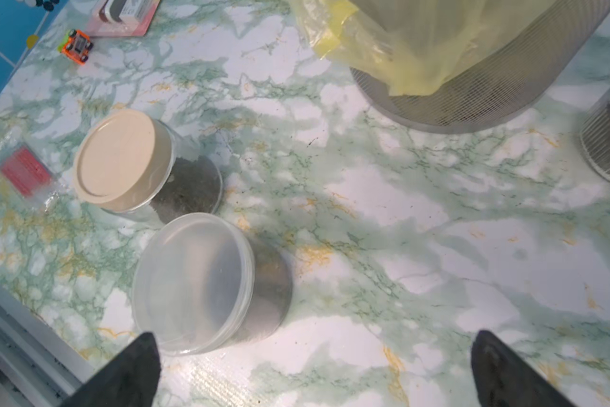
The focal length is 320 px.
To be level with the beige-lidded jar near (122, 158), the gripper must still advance 0.171 meters.
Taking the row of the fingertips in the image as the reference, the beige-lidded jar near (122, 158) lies above it.
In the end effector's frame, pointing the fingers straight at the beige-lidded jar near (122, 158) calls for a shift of 0.151 meters left and 0.021 meters down.
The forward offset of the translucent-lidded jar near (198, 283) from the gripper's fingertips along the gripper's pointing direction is 0.095 meters.
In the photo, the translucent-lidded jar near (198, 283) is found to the left of the gripper.
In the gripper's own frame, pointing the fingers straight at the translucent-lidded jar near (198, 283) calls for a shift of 0.073 meters left and 0.071 meters down.
